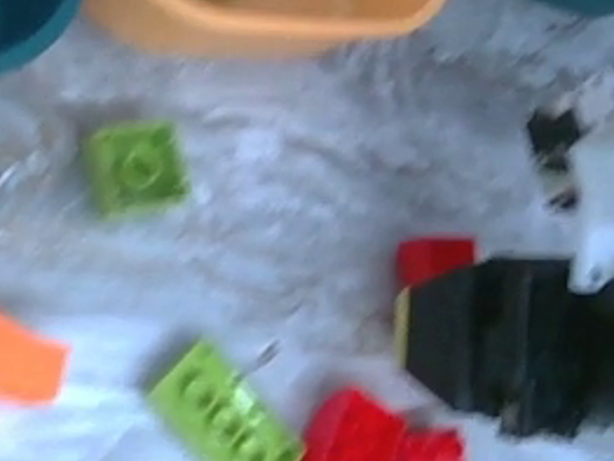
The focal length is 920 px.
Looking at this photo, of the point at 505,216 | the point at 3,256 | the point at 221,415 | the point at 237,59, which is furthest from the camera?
the point at 505,216

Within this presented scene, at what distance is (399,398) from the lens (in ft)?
1.35

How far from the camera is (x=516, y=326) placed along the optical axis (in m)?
0.32

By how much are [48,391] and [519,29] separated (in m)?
0.33

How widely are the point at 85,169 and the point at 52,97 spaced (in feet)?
0.10

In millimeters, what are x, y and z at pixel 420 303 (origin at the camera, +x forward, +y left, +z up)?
(371, -46, -29)

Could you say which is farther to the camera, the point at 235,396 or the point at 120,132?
the point at 235,396

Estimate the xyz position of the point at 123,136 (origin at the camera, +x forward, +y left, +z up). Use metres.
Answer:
(0.339, 0.068, 0.034)

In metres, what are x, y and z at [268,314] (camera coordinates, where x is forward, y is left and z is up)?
(0.382, 0.016, -0.035)

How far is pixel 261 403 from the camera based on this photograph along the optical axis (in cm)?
35.9

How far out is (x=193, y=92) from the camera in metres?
0.38

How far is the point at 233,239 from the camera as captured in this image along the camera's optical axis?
0.38m

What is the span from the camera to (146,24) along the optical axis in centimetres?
33.4

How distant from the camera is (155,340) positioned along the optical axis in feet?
1.16

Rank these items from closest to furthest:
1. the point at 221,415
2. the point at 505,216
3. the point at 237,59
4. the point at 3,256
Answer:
the point at 3,256, the point at 221,415, the point at 237,59, the point at 505,216

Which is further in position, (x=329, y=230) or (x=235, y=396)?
(x=329, y=230)

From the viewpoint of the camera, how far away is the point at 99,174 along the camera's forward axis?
332 mm

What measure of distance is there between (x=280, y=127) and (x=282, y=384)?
0.11 meters

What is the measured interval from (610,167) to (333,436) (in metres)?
0.15

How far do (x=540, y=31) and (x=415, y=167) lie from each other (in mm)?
129

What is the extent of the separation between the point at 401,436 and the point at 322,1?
19.7 cm

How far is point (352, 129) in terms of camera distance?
42.5cm

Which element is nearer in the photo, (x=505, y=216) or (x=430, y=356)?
(x=430, y=356)
